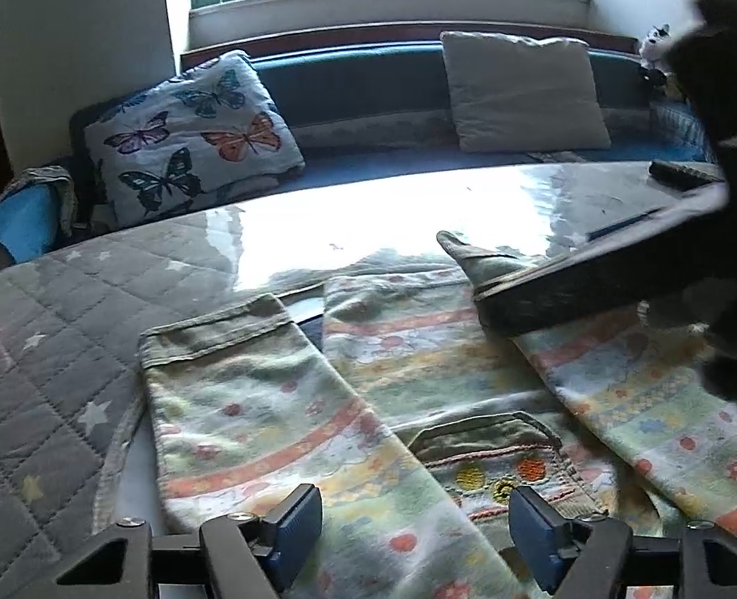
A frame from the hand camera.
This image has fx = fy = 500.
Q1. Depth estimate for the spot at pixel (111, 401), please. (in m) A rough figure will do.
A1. 0.27

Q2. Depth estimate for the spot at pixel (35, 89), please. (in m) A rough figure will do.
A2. 1.50

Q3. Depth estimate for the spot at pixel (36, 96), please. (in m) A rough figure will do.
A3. 1.52

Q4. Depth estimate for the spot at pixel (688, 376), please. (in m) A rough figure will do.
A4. 0.23

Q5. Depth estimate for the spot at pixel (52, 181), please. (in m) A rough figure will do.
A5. 1.34

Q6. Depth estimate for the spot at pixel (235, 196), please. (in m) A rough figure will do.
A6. 1.44

